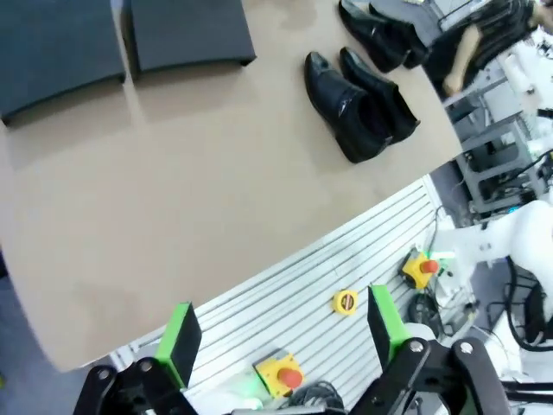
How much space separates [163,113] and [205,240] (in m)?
0.226

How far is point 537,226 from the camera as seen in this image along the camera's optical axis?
0.575 metres

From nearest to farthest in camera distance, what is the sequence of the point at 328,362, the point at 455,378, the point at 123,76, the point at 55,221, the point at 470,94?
the point at 455,378 < the point at 55,221 < the point at 123,76 < the point at 328,362 < the point at 470,94

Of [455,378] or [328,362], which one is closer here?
[455,378]

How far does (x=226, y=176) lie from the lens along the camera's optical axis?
52.2cm

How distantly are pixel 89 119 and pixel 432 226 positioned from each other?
0.991 metres

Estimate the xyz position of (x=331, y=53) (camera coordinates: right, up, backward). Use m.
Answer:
(0.139, 0.400, -0.713)

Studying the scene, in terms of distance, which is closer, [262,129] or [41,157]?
[41,157]

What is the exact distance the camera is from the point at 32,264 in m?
0.352

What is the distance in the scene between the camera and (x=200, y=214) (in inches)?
19.23

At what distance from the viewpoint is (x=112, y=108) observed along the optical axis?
45.2 centimetres

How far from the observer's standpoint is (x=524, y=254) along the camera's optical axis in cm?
60.4

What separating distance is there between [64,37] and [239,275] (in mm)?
477

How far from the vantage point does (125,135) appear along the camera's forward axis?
1.496 ft

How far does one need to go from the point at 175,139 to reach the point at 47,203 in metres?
0.232

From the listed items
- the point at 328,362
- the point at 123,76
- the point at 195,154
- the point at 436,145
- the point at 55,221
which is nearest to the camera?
the point at 55,221

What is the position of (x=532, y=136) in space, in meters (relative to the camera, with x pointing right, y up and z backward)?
(2.104, 0.628, -1.909)

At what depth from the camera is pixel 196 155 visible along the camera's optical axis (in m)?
0.505

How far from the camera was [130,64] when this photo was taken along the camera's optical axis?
47.9cm

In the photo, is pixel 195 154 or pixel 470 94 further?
pixel 470 94

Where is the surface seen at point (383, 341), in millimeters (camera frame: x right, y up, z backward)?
(52, -63, -139)

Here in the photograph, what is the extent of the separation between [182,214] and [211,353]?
0.296 meters

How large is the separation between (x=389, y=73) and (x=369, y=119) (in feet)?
1.055
